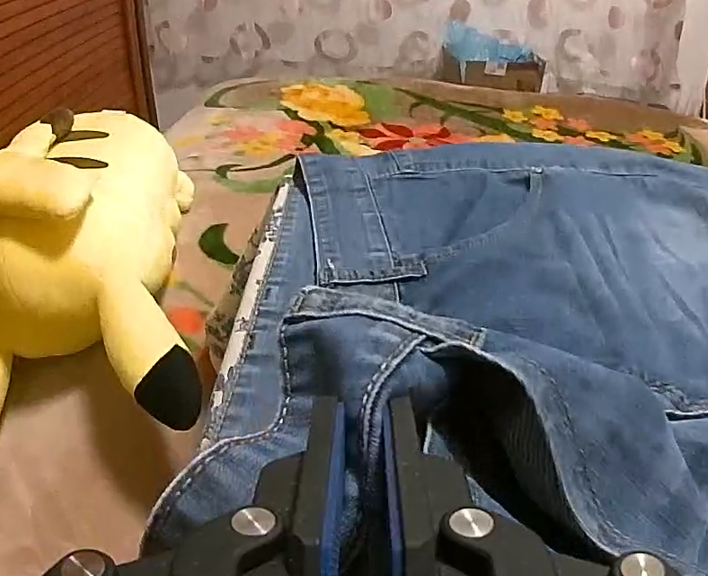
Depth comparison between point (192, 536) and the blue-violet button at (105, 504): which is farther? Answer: Not in frame.
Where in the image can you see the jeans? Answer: (647, 323)
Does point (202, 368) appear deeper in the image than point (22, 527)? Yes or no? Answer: Yes.
